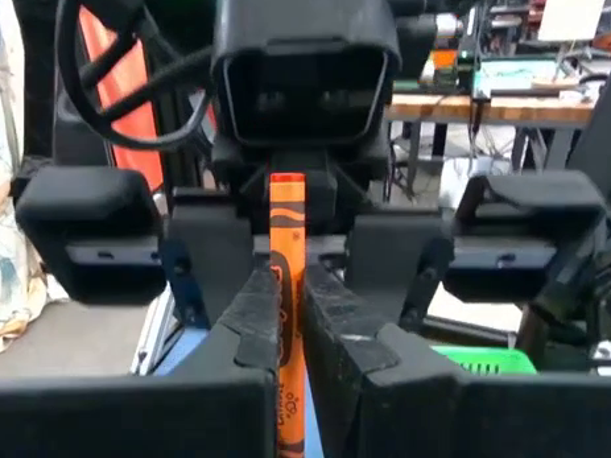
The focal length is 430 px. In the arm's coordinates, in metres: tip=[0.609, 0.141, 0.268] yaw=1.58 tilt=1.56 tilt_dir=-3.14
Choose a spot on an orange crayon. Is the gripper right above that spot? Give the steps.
Orange crayon: at (288, 188)
Where the gripper would land: (288, 294)
Error right in the picture: about 0.000 m
Error up in the picture: about 0.005 m
Picture right, in the arm's axes = (cos(yaw), sin(yaw)) = (cos(1.58), sin(1.58)) = (-0.009, 1.000)
Picture up, in the arm's axes = (-sin(yaw), cos(yaw)) = (-1.000, -0.009)
Move = error right * picture right + error up * picture up = 0.000 * (-0.009, 1.000) + 0.005 * (-1.000, -0.009) = (-0.005, 0.000) m
New position = tip + move = (0.609, 0.141) + (-0.005, 0.000) = (0.604, 0.141) m
Length of the move = sqrt((-0.005)^2 + 0.000^2) = 0.005 m
Lined up (within 0.02 m)? 0.005 < 0.02, so yes
